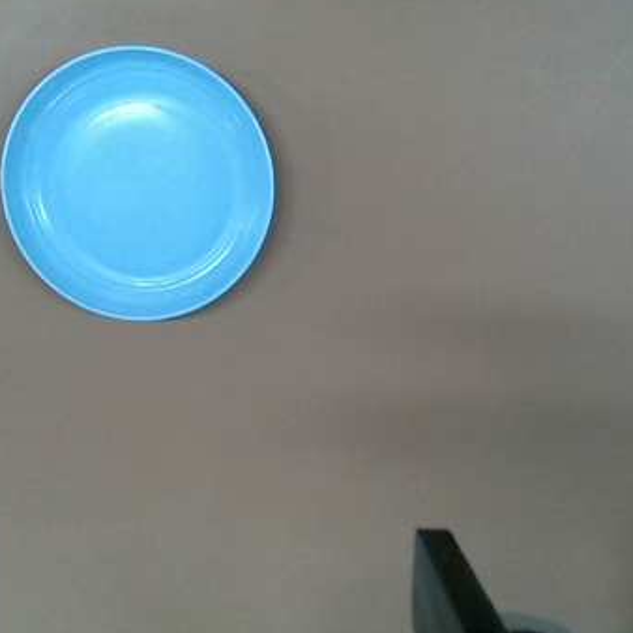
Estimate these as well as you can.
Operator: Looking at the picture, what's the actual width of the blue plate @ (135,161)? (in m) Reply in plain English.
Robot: Side to side, the width of the blue plate @ (135,161) is about 0.198 m.
